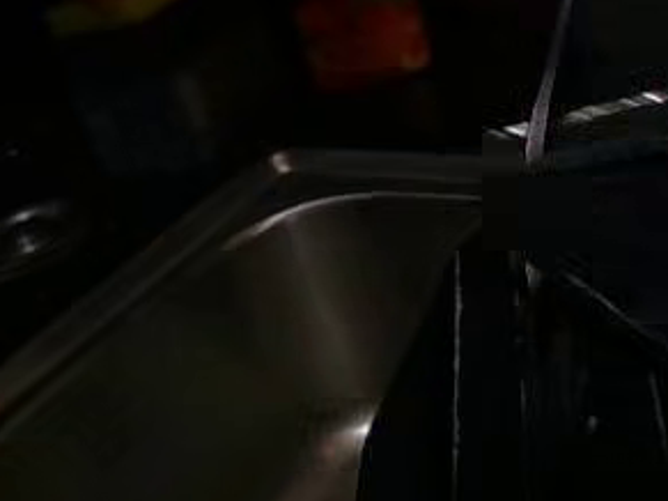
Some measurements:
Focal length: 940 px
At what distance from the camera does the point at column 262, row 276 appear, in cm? 56.9
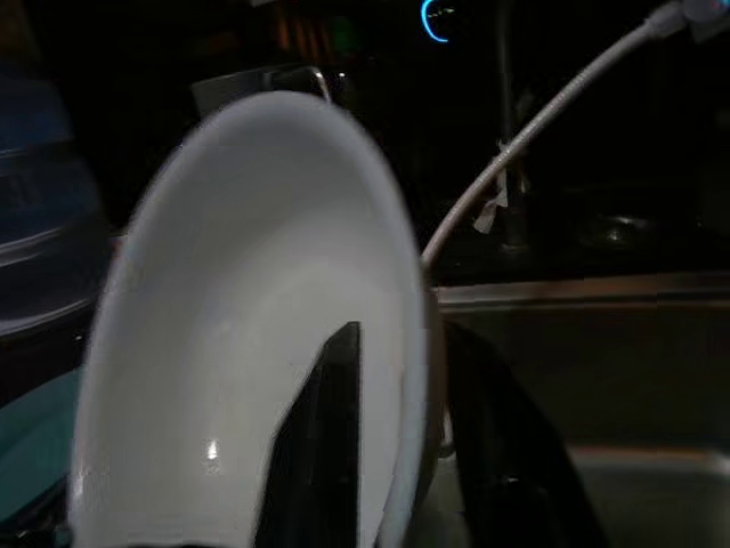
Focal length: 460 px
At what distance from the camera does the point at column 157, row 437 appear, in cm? 16.2
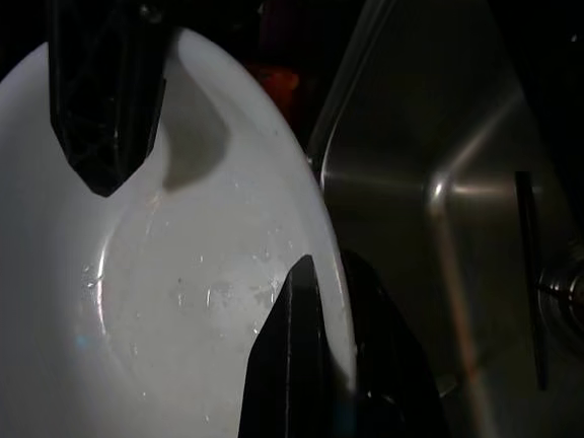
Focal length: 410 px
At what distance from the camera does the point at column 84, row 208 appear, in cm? 15.0
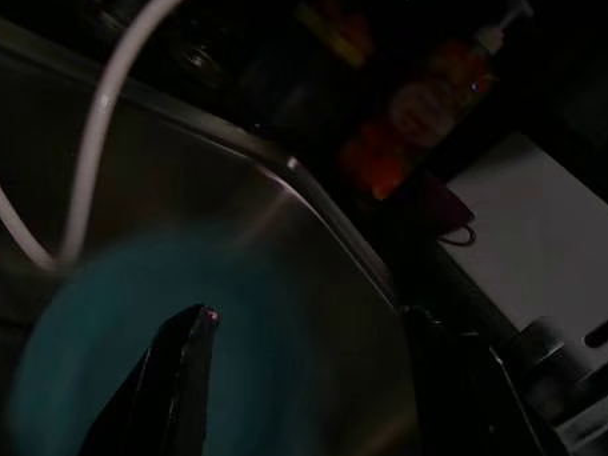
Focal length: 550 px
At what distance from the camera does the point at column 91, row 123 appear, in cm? 27.8
